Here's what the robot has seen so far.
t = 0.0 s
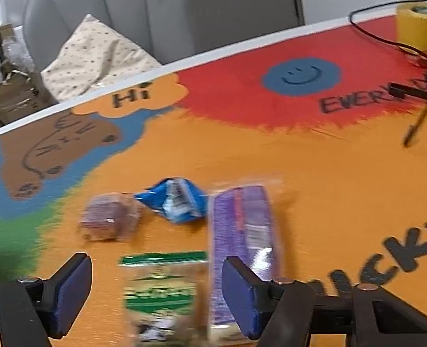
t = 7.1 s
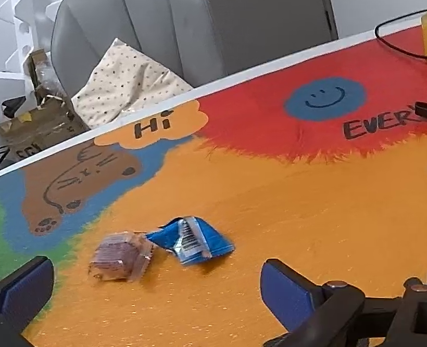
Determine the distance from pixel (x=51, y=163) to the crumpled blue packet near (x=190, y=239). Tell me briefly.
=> About 0.324 meters.
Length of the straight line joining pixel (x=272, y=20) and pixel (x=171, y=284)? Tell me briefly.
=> About 1.868 meters, straight-line.
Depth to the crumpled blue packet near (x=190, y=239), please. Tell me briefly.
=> Depth: 0.287 meters.
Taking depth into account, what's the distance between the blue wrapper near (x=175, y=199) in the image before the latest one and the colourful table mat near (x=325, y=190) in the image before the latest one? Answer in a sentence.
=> It's about 0.122 meters.
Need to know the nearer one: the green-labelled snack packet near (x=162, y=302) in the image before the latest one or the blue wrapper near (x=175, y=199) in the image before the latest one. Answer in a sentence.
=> It's the green-labelled snack packet.
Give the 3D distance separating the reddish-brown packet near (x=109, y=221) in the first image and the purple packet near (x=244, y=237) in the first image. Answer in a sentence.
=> My estimate is 0.114 meters.
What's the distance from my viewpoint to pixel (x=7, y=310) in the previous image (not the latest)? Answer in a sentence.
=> The camera is 0.074 meters from pixel (x=7, y=310) in the previous image (not the latest).
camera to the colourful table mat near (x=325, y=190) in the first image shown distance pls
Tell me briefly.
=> Roughly 0.311 meters from the viewpoint.
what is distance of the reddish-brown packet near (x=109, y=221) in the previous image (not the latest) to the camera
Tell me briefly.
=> Looks like 0.300 meters.
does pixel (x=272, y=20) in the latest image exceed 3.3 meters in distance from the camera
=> No
